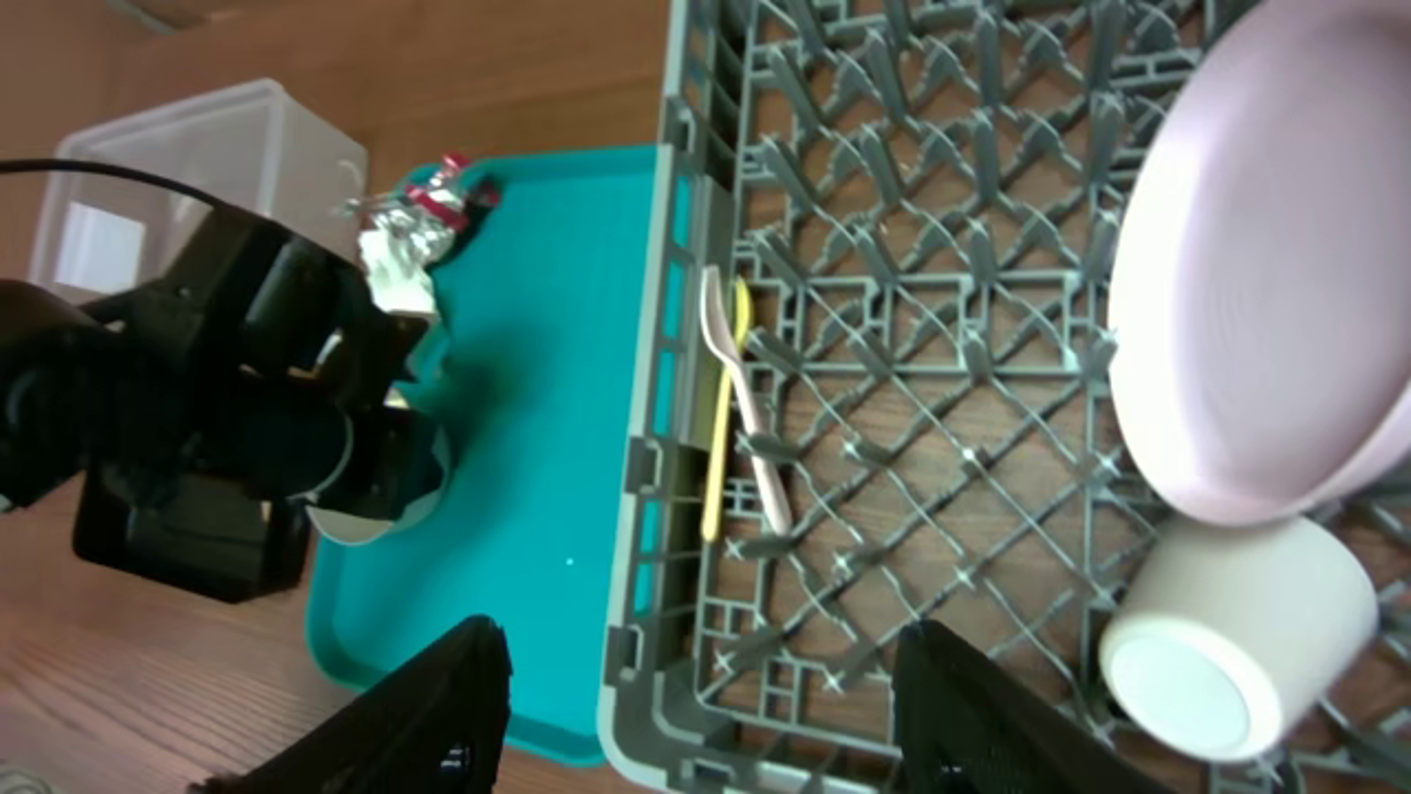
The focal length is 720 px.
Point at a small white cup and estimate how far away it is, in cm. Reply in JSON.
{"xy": [1224, 629], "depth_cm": 24.1}
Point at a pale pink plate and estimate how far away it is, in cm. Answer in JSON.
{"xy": [1257, 287], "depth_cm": 29.2}
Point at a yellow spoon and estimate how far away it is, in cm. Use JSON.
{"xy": [722, 431], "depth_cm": 42.2}
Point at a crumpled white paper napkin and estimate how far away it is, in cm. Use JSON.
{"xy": [397, 270], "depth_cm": 55.1}
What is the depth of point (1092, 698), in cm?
33.8
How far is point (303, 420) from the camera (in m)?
0.363
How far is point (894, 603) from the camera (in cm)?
39.0
